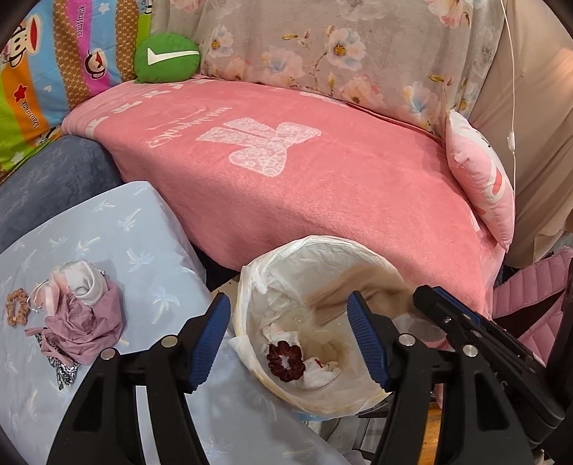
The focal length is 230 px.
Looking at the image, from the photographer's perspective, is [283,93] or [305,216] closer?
[305,216]

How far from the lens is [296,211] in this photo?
0.363 m

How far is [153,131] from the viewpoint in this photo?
45.3cm

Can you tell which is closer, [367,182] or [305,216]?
[305,216]

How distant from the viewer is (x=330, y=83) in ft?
2.545

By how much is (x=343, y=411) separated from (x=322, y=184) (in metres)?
0.353

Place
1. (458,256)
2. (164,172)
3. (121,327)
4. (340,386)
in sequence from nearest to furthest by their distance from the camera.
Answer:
(121,327) < (340,386) < (458,256) < (164,172)

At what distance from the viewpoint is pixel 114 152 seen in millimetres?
484

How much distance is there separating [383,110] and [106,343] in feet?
3.361

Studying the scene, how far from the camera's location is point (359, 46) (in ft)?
1.970

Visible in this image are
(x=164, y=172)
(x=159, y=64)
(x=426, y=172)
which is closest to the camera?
(x=164, y=172)

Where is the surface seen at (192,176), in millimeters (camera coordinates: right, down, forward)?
(-178, -107, 401)

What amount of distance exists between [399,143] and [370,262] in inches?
18.51

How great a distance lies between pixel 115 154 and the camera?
491 mm

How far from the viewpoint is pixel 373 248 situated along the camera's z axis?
0.341 metres

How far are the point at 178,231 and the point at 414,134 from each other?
2.728 ft

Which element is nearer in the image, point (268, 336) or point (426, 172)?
point (268, 336)

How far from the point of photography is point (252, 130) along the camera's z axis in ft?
1.647

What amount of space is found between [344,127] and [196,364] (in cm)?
68.1

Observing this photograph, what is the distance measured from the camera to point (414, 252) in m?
0.331

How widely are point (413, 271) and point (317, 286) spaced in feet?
0.579

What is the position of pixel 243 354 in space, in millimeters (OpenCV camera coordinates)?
(-45, 129, 215)

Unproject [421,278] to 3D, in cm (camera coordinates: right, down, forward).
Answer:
(22.2, 7.6, 32.8)
